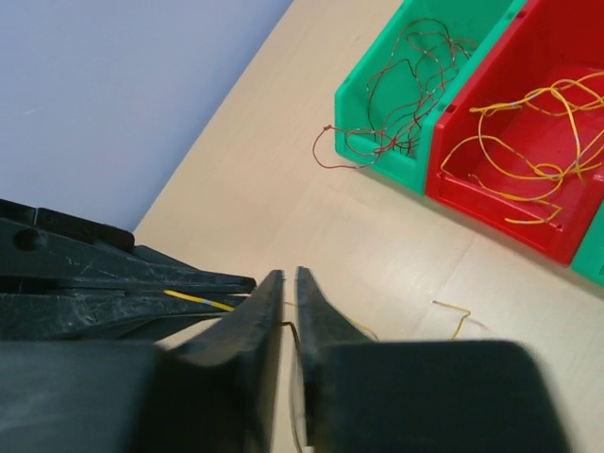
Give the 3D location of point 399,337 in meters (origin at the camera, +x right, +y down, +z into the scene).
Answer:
(0.081, 0.092, 0.316)

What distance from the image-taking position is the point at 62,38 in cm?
53.1

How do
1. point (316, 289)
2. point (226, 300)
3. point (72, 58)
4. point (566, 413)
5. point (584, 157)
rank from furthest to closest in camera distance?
point (72, 58) > point (584, 157) > point (566, 413) > point (226, 300) > point (316, 289)

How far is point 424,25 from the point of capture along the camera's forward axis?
0.375m

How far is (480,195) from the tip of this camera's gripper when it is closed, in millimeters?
195

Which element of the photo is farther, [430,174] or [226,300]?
[430,174]

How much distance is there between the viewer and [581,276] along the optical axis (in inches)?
10.26

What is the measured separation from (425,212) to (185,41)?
0.522 metres

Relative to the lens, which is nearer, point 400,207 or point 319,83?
point 400,207

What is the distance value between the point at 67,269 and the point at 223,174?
0.448m

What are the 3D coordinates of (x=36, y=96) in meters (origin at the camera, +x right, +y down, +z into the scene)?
(-0.392, -0.194, 0.541)

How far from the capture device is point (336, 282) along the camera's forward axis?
1.227ft

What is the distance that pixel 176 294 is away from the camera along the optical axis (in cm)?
13.9

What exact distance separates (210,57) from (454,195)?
21.60 inches

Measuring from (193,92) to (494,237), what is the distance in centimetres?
57.5

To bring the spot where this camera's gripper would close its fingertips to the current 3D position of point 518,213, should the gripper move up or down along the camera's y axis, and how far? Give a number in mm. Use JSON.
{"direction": "up", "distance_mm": 30}

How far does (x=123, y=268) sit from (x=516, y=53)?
1.036 ft

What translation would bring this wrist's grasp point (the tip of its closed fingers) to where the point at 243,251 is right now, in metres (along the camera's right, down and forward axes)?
(-0.071, 0.009, 0.321)

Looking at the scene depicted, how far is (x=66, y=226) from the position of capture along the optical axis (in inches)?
6.44

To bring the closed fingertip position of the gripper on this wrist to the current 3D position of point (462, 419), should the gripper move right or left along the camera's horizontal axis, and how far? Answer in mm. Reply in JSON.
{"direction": "right", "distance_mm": 18}

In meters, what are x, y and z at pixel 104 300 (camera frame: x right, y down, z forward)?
(-0.071, 0.025, 0.132)

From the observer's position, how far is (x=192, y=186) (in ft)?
1.966

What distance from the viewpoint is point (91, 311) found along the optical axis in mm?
129

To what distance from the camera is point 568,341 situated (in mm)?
250

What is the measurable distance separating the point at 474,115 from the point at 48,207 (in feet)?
2.106

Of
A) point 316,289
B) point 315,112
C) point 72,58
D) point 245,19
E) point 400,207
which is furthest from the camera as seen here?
point 245,19

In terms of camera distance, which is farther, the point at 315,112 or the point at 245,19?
the point at 245,19
